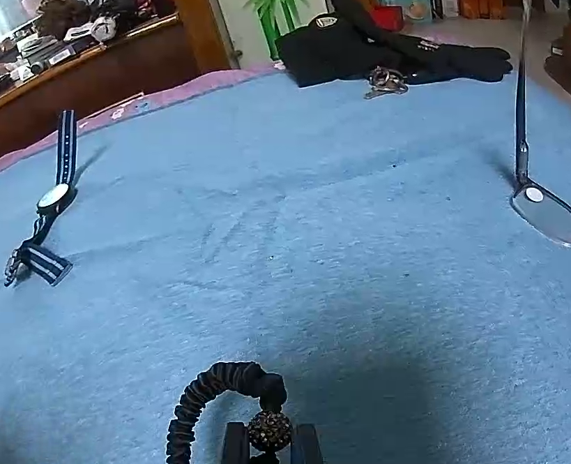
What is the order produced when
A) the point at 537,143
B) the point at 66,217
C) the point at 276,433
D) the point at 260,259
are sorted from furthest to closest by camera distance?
1. the point at 66,217
2. the point at 537,143
3. the point at 260,259
4. the point at 276,433

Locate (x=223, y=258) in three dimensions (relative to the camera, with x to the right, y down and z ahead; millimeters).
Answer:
(-38, 16, 264)

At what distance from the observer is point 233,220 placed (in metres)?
0.293

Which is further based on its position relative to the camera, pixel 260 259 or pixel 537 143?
pixel 537 143

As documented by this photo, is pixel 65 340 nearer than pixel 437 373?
No

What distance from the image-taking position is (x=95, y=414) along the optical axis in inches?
7.57

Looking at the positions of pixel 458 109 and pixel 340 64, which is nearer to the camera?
pixel 458 109

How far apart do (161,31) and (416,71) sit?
17.00 inches

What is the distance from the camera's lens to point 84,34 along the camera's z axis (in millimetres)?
621

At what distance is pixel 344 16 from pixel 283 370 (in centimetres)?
41.7

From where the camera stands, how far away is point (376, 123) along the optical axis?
1.189 feet

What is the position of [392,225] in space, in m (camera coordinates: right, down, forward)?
(0.065, -0.005, 0.256)

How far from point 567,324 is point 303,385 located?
0.450 feet

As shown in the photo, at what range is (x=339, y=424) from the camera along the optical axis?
166 millimetres

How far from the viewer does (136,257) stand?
286mm

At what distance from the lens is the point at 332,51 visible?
454mm

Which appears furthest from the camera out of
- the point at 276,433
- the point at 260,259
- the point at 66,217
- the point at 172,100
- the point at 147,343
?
the point at 172,100

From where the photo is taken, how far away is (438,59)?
1.352 ft

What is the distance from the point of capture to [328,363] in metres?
0.191

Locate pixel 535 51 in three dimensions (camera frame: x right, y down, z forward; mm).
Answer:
(1825, -1447, 2604)

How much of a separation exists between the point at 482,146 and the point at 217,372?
0.898 feet

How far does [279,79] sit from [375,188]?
27.2cm

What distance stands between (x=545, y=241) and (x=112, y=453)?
10.41 inches
